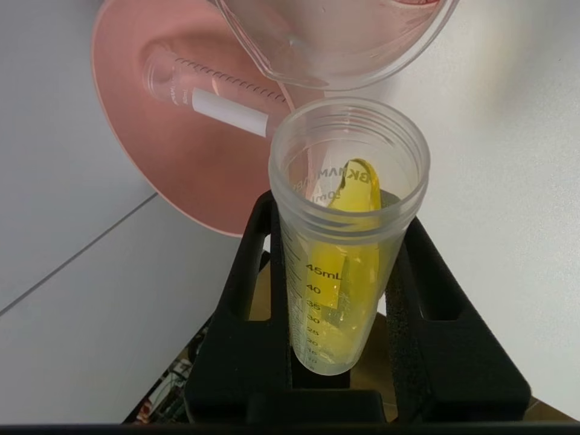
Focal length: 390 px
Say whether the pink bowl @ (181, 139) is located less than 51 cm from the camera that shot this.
Yes.

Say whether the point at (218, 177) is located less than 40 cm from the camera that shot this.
Yes.

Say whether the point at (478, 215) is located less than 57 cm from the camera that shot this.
Yes.

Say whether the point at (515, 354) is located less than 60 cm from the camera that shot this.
Yes.

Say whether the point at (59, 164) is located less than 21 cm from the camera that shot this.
No.

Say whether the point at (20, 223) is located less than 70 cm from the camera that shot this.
Yes.

